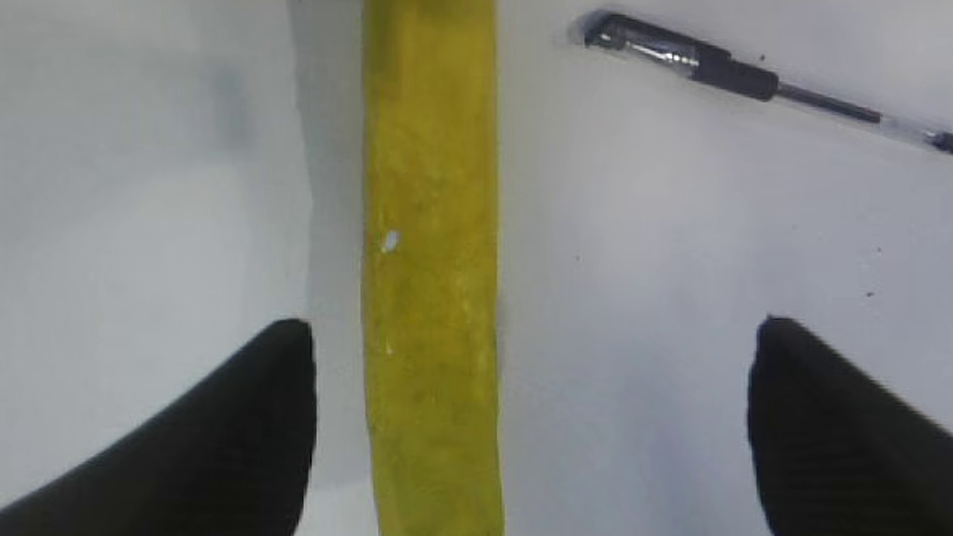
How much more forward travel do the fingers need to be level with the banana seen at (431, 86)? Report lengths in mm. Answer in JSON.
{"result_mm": 98}
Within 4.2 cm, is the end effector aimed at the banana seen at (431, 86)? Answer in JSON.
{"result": true}
